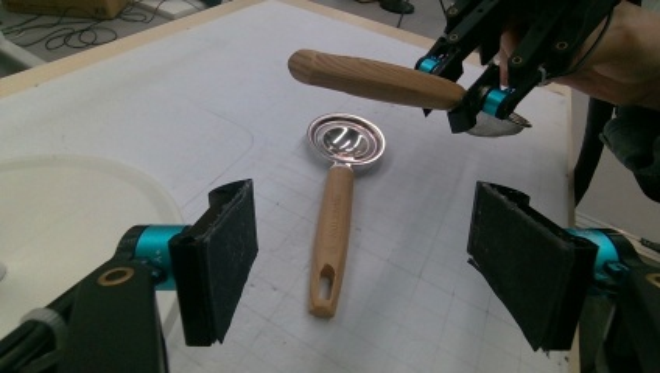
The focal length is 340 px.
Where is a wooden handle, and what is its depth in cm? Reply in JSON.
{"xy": [372, 80], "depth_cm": 14.6}
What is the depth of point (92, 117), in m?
0.310
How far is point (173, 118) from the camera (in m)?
0.323
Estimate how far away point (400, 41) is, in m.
0.538
